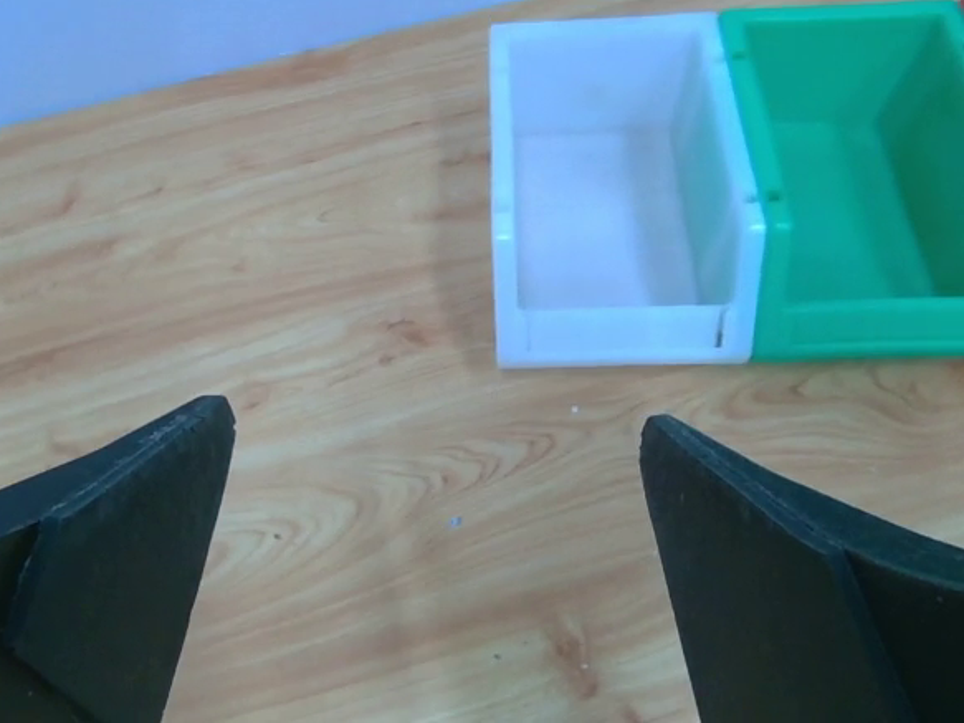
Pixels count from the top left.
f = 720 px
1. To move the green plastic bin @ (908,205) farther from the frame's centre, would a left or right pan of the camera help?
left
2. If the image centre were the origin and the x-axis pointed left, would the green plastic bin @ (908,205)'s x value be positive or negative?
negative
